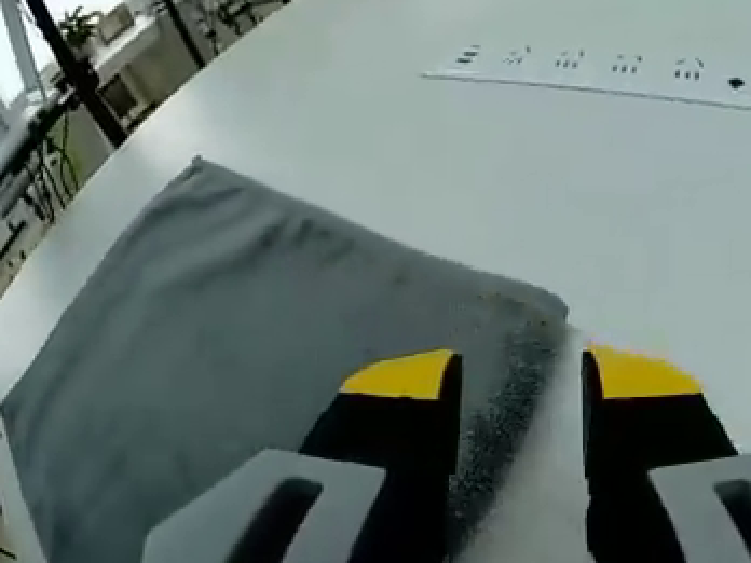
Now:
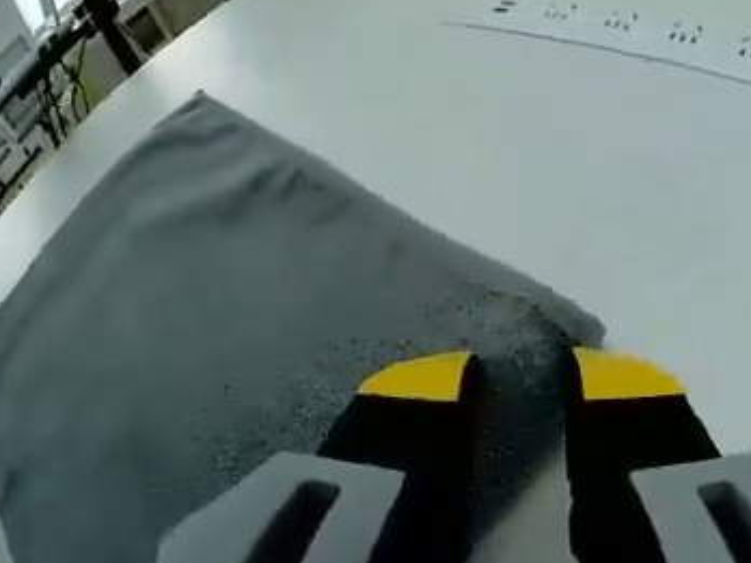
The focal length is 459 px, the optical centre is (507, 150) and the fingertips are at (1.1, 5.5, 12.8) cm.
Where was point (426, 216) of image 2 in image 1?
[424, 248]
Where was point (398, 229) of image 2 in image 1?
[399, 261]
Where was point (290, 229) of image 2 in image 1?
[300, 276]
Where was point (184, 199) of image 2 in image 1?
[197, 261]
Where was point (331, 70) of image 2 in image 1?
[317, 128]
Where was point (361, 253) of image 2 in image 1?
[367, 287]
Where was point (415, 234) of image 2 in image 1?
[416, 262]
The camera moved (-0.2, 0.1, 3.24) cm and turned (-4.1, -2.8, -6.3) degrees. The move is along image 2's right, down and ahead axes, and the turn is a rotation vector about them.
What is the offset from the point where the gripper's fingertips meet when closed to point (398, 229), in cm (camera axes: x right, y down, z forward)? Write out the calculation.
Match in image 1: (399, 261)
Lens distortion: too large to triangulate
Depth by eye ≈ 18.2 cm
Right of the camera ≈ -4.5 cm
Down from the camera ≈ 3.2 cm
Offset = (right, down, depth) - fingertips = (-4.5, 3.2, 18.2) - (1.1, 5.5, 12.8) = (-5.6, -2.3, 5.4) cm
Between the fingers? no
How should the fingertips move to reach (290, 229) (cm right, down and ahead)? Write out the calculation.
Match in image 1: (300, 276)
Lens distortion: too large to triangulate
Depth by eye ≈ 19.5 cm
Right of the camera ≈ -10.2 cm
Down from the camera ≈ 3.7 cm
Offset = (right, down, depth) - fingertips = (-10.2, 3.7, 19.5) - (1.1, 5.5, 12.8) = (-11.3, -1.8, 6.7) cm
Between the fingers? no
